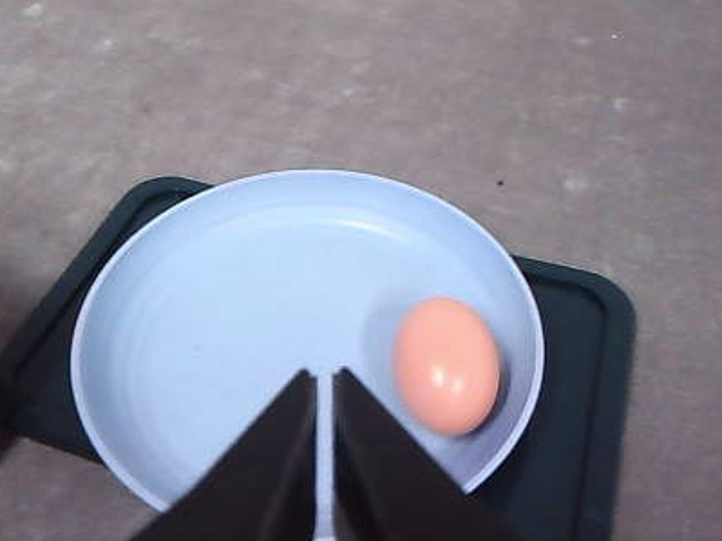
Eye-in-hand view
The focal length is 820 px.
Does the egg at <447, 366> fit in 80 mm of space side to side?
yes
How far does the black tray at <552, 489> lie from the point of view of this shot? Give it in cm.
32.7 cm
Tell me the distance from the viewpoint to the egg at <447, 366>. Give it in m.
0.322 m
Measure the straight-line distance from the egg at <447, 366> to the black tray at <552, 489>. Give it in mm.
66 mm
